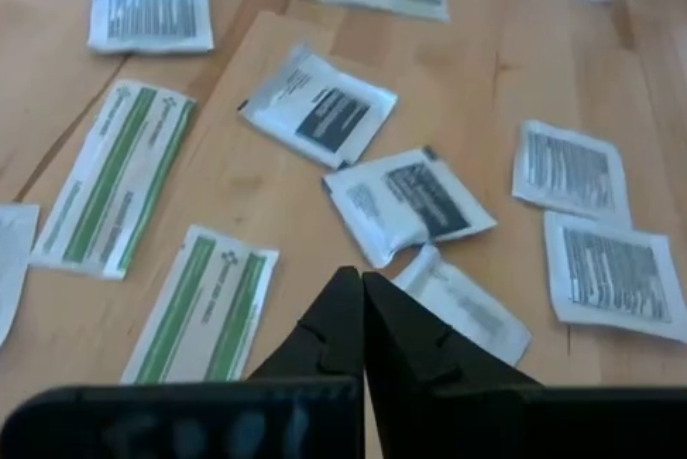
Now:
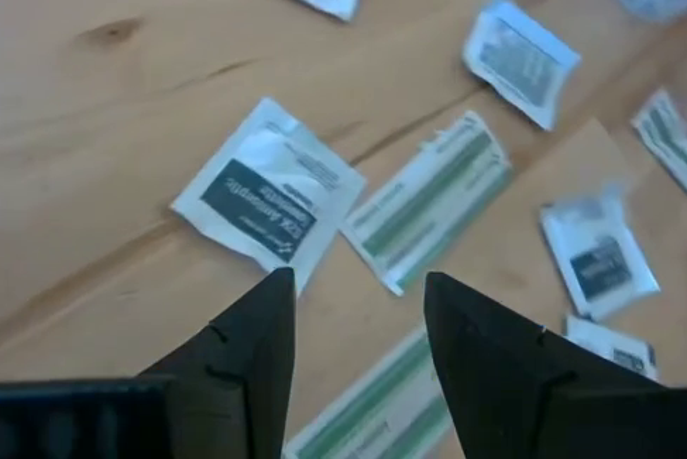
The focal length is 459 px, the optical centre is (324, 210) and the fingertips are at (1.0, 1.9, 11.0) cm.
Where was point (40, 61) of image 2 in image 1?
out of view
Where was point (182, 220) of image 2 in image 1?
out of view
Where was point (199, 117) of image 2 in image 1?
out of view
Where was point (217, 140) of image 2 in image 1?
out of view
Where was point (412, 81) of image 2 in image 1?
[47, 96]
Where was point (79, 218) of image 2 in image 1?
out of view
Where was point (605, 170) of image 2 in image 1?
[293, 41]
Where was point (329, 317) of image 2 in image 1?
[59, 344]
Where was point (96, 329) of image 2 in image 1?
out of view
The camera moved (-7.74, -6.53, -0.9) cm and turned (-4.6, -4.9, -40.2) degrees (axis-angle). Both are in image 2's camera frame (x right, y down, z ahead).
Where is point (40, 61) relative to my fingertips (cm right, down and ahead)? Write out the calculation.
Match in image 1: out of view, so can't triangulate
Estimated depth: about 14.6 cm
Right of the camera: about -9.2 cm
Down from the camera: about -4.8 cm
From the fingertips = (right, down, depth) - fingertips = (-9.2, -4.8, 14.6) - (1.0, 1.9, 11.0) = (-10.2, -6.7, 3.6) cm
Is that point where the fingertips would close? no
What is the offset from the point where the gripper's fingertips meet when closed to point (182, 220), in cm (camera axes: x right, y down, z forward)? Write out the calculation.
Match in image 1: out of view, so can't triangulate
Estimated depth: about 14.9 cm
Right of the camera = (x - centre x) * depth / focal length = (182 - 324) * 14.9 / 459 = -4.6 cm
Down from the camera = (y - centre y) * depth / focal length = (220 - 210) * 14.9 / 459 = 0.3 cm
From the fingertips = (right, down, depth) - fingertips = (-4.6, 0.3, 14.9) - (1.0, 1.9, 11.0) = (-5.6, -1.6, 3.9) cm
Is that point where the fingertips would close? no
